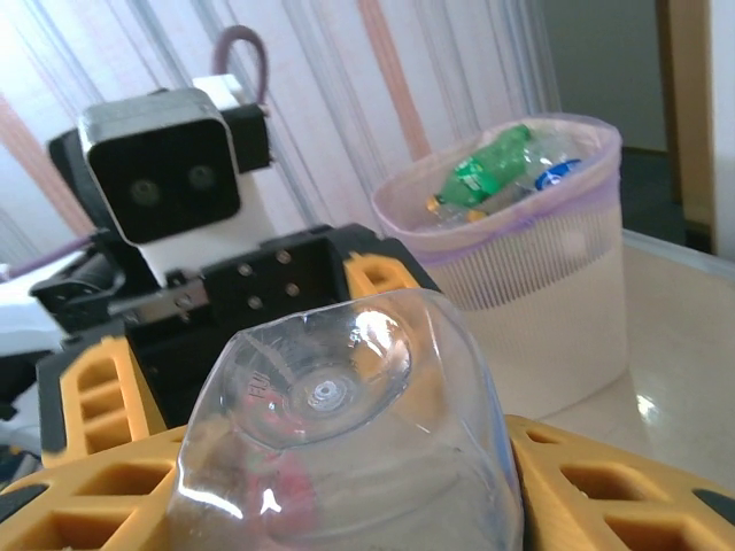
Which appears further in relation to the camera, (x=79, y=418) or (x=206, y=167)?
(x=206, y=167)

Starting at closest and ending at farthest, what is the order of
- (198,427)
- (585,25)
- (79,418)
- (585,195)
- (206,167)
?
1. (198,427)
2. (79,418)
3. (206,167)
4. (585,195)
5. (585,25)

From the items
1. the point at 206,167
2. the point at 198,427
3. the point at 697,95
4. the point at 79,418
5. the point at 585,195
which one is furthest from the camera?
the point at 697,95

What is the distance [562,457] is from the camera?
0.072 metres

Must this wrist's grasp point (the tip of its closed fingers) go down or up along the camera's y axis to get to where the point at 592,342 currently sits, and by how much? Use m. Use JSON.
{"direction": "down", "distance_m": 0.045}

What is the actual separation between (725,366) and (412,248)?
1.327 ft

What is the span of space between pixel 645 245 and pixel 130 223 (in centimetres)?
82.6

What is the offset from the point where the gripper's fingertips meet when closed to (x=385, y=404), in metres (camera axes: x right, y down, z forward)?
(0.002, -0.016, -0.034)

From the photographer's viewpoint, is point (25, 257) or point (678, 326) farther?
point (25, 257)

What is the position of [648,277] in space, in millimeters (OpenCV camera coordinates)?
(440, 7, 697)

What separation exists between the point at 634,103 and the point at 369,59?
223.1 centimetres

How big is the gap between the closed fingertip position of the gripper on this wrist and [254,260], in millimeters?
101

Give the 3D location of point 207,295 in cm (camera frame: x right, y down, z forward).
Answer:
(-6.1, 0.9, 17.6)

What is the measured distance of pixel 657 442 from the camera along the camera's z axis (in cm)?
48.6

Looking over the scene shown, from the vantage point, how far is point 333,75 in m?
0.701

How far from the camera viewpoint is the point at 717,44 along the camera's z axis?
0.593 m

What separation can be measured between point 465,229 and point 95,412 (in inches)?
13.34

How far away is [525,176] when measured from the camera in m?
0.562

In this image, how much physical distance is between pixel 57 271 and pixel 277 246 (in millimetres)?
203

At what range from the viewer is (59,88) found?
23.34 inches

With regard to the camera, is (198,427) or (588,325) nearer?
(198,427)

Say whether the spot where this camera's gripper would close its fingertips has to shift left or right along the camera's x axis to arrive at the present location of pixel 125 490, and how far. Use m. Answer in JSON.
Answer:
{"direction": "left", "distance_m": 0.039}

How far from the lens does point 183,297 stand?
0.177m

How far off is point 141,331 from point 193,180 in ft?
0.215

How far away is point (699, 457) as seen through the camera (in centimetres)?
45.8

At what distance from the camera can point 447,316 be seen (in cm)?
7.5

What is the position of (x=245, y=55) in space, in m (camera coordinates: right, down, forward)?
(-0.173, -0.314, 0.651)
